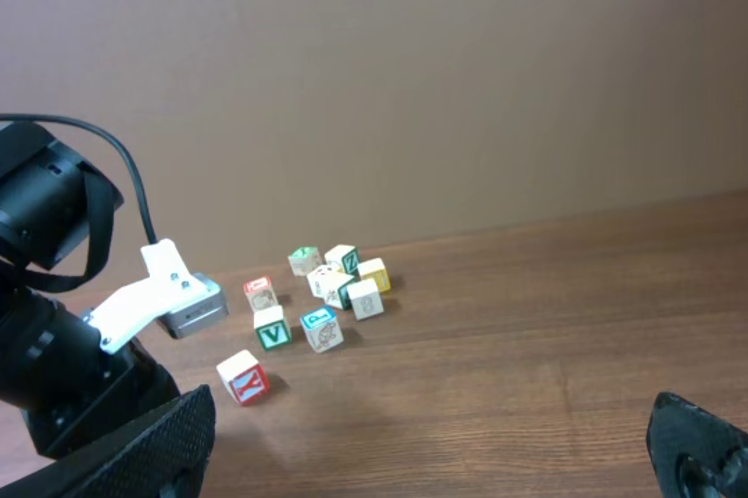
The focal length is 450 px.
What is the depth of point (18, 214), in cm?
23.2
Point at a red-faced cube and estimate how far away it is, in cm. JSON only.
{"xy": [239, 369], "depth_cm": 38.3}
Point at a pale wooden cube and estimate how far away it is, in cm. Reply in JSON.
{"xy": [319, 325], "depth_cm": 43.0}
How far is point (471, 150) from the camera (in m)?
0.589
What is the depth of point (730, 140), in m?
0.570
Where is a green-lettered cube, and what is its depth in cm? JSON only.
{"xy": [271, 323], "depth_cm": 45.1}
